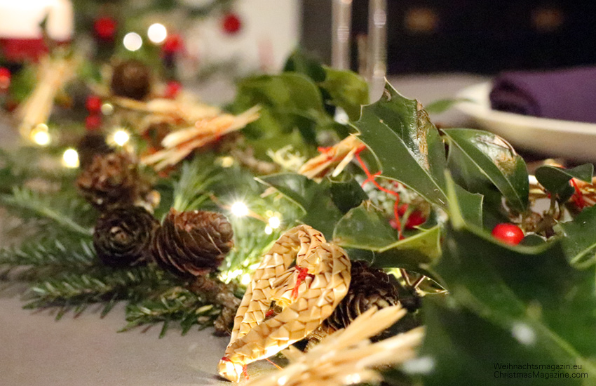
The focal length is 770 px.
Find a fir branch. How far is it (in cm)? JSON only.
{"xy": [98, 287], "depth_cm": 29.7}
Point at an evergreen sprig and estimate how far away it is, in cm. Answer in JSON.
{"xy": [172, 311], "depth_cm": 28.2}
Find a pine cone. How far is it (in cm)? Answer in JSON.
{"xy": [192, 242], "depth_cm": 27.8}
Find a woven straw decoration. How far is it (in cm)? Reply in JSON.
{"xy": [286, 297], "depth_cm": 25.0}
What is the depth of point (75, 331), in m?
0.28
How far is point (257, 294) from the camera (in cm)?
25.6
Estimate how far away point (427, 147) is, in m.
0.26
